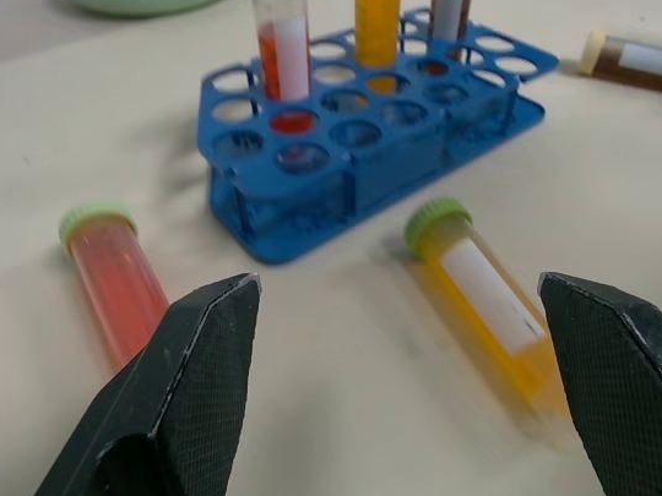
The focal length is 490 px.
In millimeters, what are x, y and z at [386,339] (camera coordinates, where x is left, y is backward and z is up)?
(-25, -214, -41)

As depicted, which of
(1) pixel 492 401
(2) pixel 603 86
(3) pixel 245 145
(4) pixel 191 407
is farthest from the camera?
(2) pixel 603 86

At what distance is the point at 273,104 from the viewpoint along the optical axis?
0.280m

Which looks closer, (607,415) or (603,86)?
(607,415)

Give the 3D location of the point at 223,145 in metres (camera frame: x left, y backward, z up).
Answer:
(0.057, -0.262, 0.056)

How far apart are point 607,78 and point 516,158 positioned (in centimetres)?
14.9

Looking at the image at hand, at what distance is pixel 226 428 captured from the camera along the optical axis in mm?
80

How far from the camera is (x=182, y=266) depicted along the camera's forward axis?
0.249 metres

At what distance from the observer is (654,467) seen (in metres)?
0.063

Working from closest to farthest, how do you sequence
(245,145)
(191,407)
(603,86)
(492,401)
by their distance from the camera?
1. (191,407)
2. (492,401)
3. (245,145)
4. (603,86)

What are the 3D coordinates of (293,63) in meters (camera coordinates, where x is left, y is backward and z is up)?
(0.021, -0.271, 0.104)

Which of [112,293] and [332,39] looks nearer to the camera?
[112,293]

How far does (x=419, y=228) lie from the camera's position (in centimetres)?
23.5

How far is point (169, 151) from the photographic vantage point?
32.1cm

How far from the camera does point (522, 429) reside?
0.596 feet

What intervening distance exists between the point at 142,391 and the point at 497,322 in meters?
0.163

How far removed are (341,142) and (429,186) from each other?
65mm

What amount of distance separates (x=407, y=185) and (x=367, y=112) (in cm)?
5.0

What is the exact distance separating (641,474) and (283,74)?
255mm

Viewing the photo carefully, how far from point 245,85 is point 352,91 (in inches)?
4.87

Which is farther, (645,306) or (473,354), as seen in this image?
(473,354)

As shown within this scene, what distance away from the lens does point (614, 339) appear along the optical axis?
0.238ft

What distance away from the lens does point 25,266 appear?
248mm
